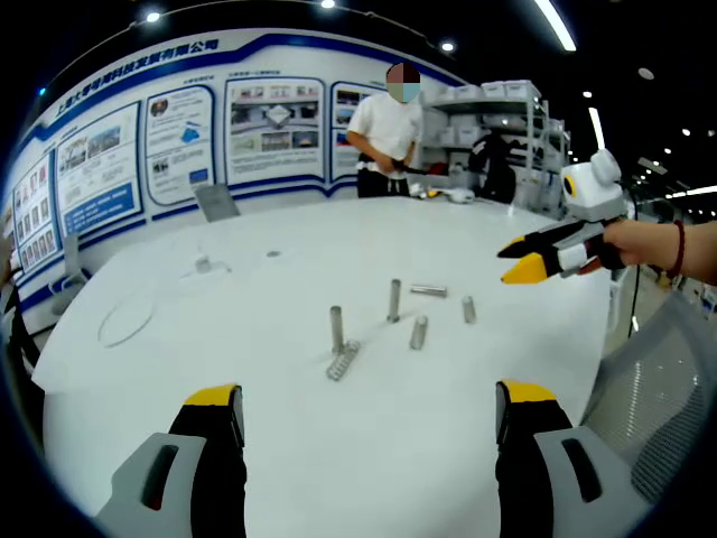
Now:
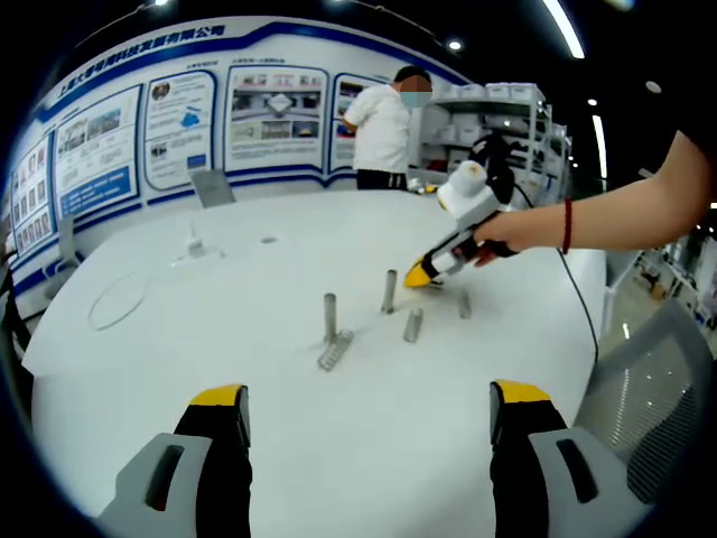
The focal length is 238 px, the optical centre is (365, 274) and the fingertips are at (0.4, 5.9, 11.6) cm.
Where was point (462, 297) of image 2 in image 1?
[466, 303]
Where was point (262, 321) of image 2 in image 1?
[270, 334]
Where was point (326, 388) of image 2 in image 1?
[334, 397]
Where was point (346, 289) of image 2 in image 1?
[351, 300]
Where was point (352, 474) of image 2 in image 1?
[360, 479]
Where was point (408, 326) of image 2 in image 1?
[414, 334]
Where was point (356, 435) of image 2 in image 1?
[365, 441]
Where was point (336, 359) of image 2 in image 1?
[344, 369]
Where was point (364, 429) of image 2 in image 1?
[372, 436]
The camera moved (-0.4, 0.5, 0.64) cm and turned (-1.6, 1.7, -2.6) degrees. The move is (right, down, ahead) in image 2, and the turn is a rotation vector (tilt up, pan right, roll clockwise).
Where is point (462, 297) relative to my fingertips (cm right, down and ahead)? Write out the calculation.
Match in image 1: (466, 303)
Lens distortion: small
Corrected for the turn = (466, 303) rotated by (1.6, -1.7, 2.6) degrees = (456, 300)
Parallax in x = 456 - 462 = -6 px, too small to triangulate
Depth by eye ≈ 33.0 cm
Right of the camera ≈ 14.3 cm
Down from the camera ≈ 3.3 cm
From the fingertips = (right, down, depth) - fingertips = (14.3, 3.3, 33.0) - (0.4, 5.9, 11.6) = (13.9, -2.6, 21.4) cm
If I closed now, would that point be between the fingertips? no
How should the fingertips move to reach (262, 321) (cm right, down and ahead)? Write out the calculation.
Match in image 1: (270, 334)
Lens distortion: small
Corrected for the turn = (270, 334) rotated by (1.6, -1.7, 2.6) degrees = (260, 323)
Parallax in x = 260 - 262 = -2 px, too small to triangulate
Depth by eye ≈ 27.0 cm
Right of the camera ≈ -12.6 cm
Down from the camera ≈ 5.7 cm
From the fingertips = (right, down, depth) - fingertips = (-12.6, 5.7, 27.0) - (0.4, 5.9, 11.6) = (-13.0, -0.2, 15.4) cm
If I closed now, would that point be between the fingertips? no
